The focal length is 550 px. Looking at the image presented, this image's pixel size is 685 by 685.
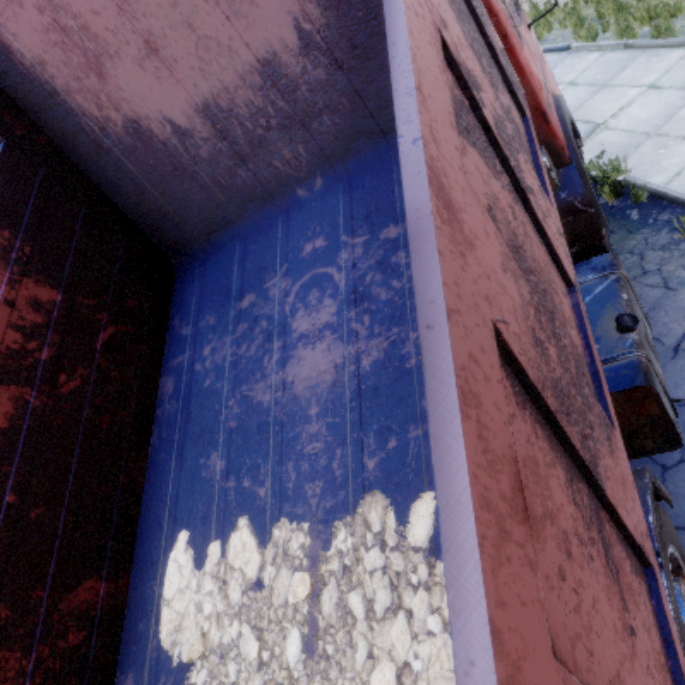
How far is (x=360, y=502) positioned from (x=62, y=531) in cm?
185

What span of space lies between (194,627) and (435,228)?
277cm

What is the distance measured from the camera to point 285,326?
11.6ft

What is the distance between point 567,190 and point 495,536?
4946mm

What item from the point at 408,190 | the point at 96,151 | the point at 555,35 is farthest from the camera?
the point at 555,35

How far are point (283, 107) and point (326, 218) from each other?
2.46ft

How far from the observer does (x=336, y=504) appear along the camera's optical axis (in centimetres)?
281

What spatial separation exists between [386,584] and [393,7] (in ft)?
7.31

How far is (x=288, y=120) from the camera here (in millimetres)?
3557

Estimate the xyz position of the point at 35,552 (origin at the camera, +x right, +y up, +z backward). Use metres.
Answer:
(-1.64, -1.13, -3.28)

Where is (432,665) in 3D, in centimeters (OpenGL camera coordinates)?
(37, -126, -220)

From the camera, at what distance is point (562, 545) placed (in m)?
1.28

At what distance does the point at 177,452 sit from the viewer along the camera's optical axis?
3.78 meters

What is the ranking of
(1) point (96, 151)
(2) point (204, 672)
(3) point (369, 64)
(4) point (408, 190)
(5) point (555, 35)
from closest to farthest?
(4) point (408, 190)
(2) point (204, 672)
(3) point (369, 64)
(1) point (96, 151)
(5) point (555, 35)

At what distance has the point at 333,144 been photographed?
3589mm

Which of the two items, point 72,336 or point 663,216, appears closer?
point 72,336

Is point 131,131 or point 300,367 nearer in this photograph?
point 300,367

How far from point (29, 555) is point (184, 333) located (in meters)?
1.65

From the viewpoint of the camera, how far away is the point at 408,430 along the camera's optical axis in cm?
268

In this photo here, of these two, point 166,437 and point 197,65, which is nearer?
point 197,65

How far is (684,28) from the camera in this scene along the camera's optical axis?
8.43 meters

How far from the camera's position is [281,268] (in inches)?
148

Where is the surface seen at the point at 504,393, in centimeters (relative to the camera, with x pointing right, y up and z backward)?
(36, -11, -119)
